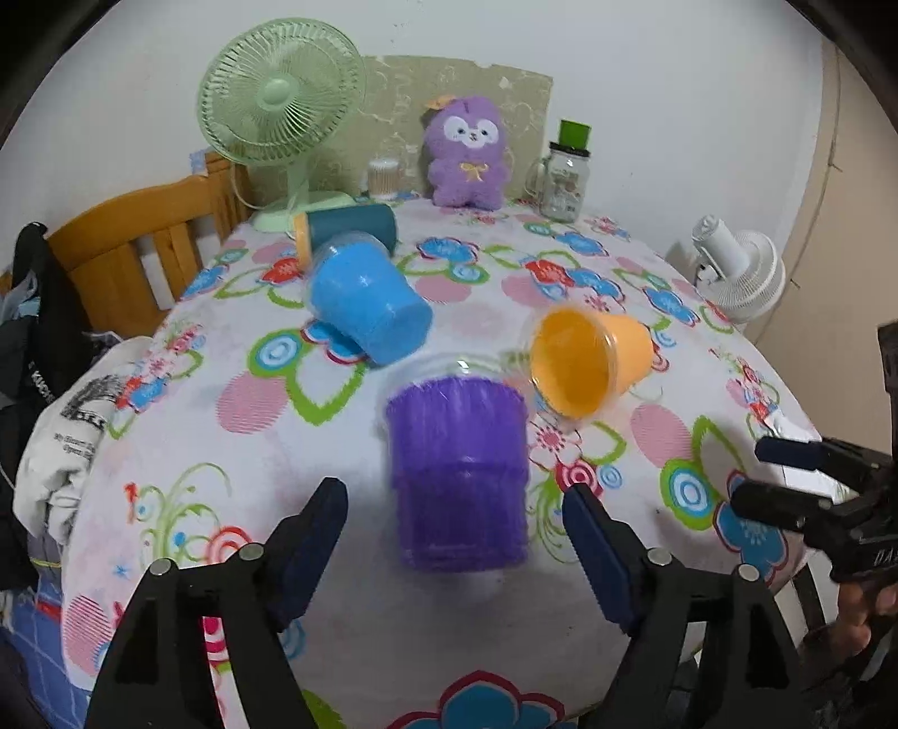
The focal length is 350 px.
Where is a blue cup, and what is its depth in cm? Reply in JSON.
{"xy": [357, 292], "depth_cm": 21.4}
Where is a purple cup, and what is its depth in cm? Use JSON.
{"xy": [456, 431], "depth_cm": 12.8}
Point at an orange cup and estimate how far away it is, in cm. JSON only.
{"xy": [587, 355], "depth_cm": 21.4}
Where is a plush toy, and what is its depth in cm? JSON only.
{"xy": [466, 135], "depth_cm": 45.0}
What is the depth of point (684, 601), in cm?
5.3
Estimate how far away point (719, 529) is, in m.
0.16
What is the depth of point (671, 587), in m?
0.06
